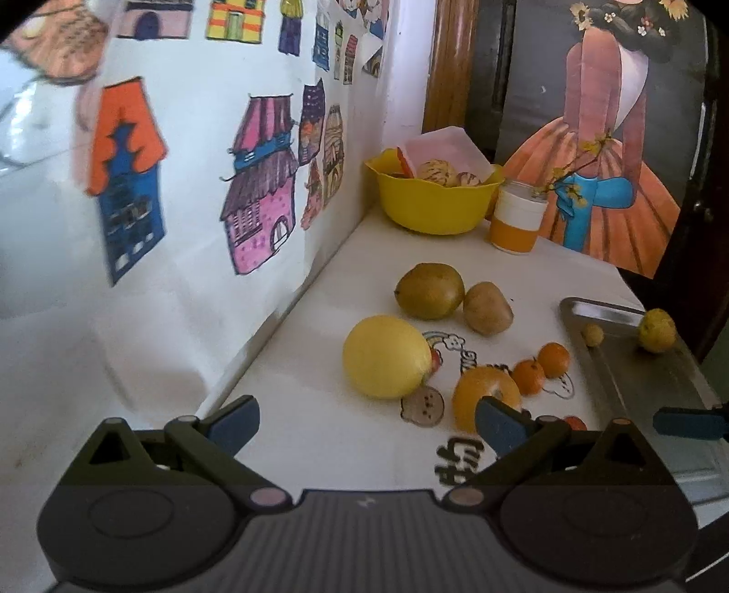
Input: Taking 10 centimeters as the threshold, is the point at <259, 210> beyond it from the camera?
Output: Yes.
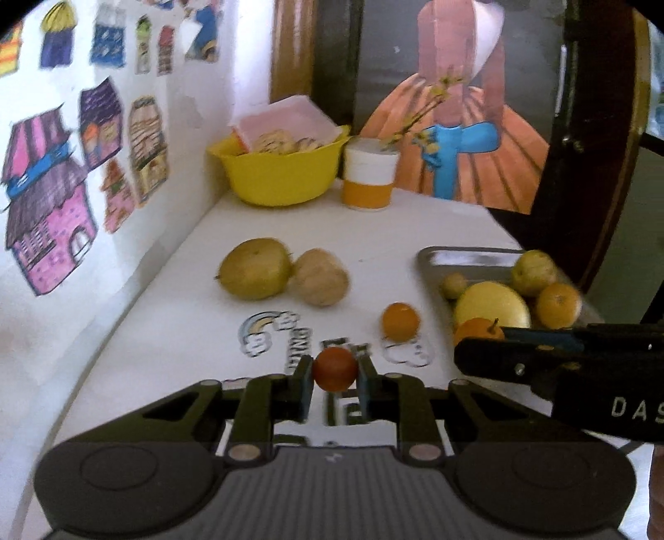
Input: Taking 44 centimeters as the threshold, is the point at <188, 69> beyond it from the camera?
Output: No.
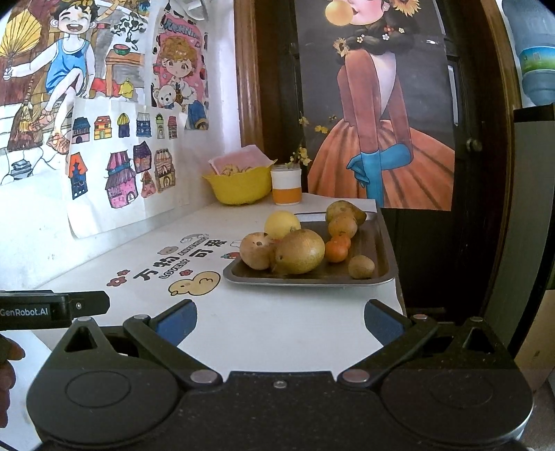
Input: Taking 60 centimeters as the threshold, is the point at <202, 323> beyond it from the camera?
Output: No.
